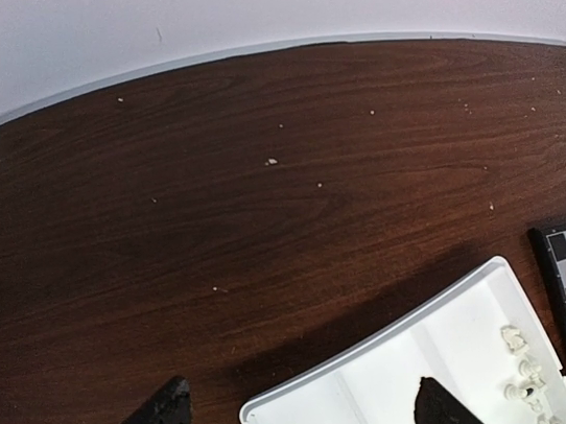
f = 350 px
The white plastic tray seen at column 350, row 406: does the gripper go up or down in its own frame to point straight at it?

Down.

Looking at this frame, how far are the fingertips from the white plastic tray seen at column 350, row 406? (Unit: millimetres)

206 millimetres.

